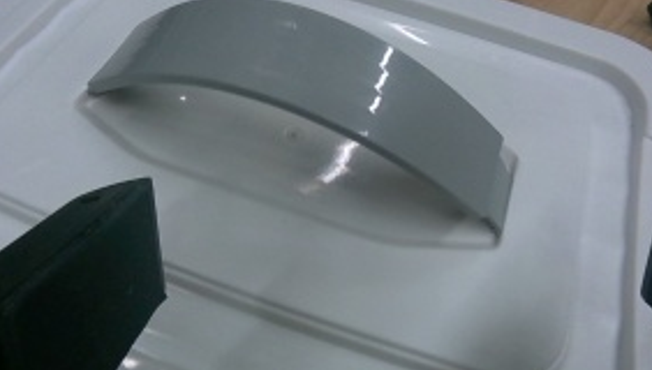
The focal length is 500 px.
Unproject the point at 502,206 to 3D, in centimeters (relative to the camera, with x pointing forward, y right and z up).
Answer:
(13.4, 4.8, -0.6)

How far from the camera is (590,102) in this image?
0.167 meters

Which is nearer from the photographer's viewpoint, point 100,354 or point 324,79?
point 100,354

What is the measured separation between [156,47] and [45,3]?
8.2 cm

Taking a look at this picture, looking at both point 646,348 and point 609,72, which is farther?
point 609,72

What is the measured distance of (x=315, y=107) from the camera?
0.111 m

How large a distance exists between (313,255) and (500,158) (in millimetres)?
58

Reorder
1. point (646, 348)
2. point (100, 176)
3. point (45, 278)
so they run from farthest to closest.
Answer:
1. point (100, 176)
2. point (646, 348)
3. point (45, 278)

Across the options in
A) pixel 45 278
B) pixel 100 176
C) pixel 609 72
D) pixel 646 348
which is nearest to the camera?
pixel 45 278

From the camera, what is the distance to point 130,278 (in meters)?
0.080

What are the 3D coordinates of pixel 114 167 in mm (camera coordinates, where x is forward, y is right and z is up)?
(147, -60, 5)

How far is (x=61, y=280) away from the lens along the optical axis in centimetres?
6.6

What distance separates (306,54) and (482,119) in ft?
0.167

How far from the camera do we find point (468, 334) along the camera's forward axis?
11.9 cm

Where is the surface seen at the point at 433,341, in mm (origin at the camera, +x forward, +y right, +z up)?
(118, 26, -37)

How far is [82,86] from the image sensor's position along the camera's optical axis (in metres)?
0.166

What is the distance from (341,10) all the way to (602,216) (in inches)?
4.74

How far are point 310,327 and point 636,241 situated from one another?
9.0 centimetres

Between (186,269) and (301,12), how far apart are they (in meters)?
0.070

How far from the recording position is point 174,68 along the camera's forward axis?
121mm

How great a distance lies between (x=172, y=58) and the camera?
4.86 inches

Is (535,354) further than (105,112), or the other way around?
(105,112)

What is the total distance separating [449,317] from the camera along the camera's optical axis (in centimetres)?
12.1
